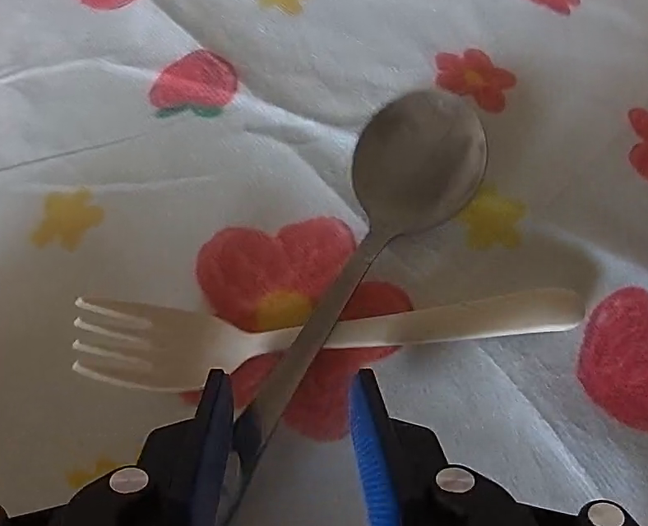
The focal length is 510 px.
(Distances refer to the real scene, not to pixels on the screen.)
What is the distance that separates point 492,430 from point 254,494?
6.9 centimetres

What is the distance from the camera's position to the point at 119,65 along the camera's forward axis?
18.7 cm

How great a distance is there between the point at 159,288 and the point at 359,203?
0.068m

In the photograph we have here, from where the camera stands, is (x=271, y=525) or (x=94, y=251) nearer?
(x=271, y=525)

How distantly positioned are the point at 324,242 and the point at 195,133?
6.3cm

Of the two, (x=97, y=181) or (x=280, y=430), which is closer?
(x=280, y=430)

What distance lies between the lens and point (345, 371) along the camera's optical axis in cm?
14.0

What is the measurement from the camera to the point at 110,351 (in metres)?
0.136

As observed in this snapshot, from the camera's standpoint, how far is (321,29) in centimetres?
19.7

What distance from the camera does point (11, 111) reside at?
176 mm

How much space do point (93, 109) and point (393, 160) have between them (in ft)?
0.381

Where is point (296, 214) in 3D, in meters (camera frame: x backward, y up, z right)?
(-0.160, 0.015, -0.009)

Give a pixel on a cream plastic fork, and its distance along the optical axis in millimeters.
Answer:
[377, 329], 142 millimeters

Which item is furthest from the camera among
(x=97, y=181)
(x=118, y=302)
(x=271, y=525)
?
(x=97, y=181)

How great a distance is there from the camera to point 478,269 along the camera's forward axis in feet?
0.507

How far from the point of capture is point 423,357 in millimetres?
142

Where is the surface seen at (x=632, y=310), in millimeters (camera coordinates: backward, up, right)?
(-150, -16, 107)

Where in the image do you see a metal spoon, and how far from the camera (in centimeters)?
(418, 165), 16.4 centimeters

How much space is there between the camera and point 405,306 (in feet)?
0.487
